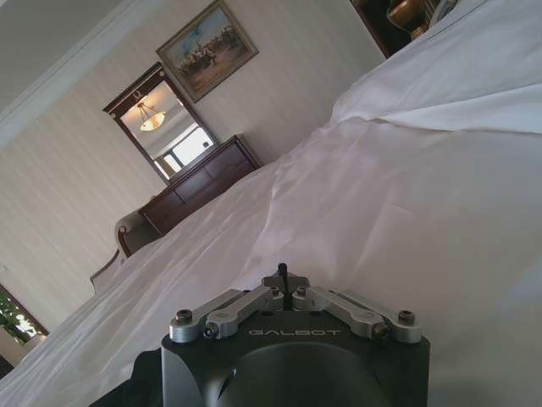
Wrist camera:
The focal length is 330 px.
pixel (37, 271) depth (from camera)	374 cm
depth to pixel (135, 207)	357 cm
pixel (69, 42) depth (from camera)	306 cm
